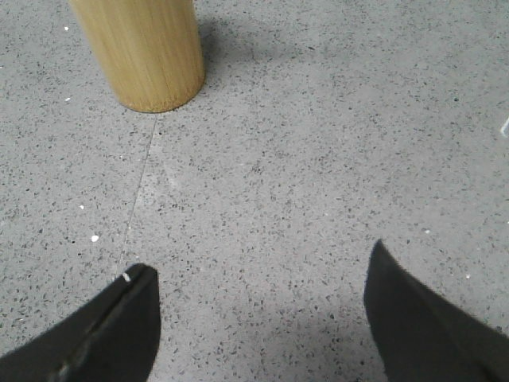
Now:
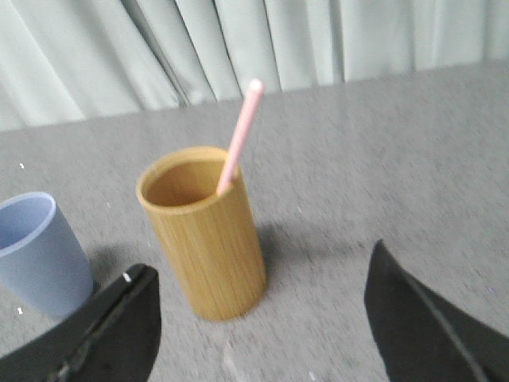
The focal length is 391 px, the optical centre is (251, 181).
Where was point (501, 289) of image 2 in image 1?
[444, 100]
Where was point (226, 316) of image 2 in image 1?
[156, 107]
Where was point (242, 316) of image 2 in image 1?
[174, 108]
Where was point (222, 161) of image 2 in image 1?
out of view
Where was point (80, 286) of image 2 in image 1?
out of view
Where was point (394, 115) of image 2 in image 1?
out of view
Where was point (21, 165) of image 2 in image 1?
out of view
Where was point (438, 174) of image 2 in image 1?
out of view
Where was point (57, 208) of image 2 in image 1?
out of view
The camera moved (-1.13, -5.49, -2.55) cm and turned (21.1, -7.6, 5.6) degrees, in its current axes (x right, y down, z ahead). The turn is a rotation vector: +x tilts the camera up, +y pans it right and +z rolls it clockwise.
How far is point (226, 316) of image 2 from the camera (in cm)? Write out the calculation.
In image 1: (156, 107)
Lens distortion: small
With the camera's turn undone = (156, 107) rotated by (-21.1, 7.6, -5.6) degrees = (210, 260)
Shift in y = 260 − 316 = -56 px
Pixels from centre = 260 − 181 = 79 px
Depth = (focal length × move down − pixels from centre × move ahead) ÷ shift = (391 × (-5.49) − 79 × (-2.55)) ÷ (-56) = (-2146.59 − (-201.45)) ÷ (-56) = -1945.14 ÷ (-56) = 34.7 cm
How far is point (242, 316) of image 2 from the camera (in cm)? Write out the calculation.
In image 1: (174, 108)
Lens distortion: small
With the camera's turn undone = (174, 108) rotated by (-21.1, 7.6, -5.6) degrees = (228, 259)
Shift in y = 259 − 316 = -57 px
Pixels from centre = 259 − 181 = 78 px
Depth = (focal length × move down − pixels from centre × move ahead) ÷ shift = (391 × (-5.49) − 78 × (-2.55)) ÷ (-57) = (-2146.59 − (-198.9)) ÷ (-57) = -1947.69 ÷ (-57) = 34.2 cm
